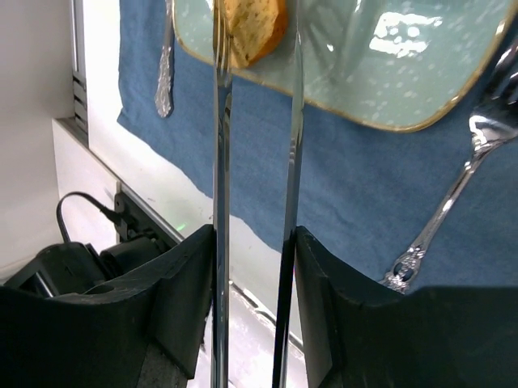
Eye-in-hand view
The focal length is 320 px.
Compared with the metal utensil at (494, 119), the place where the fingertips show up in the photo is lower.
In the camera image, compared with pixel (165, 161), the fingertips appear lower.
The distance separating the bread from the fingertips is 12cm.
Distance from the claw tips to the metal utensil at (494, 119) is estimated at 13cm.
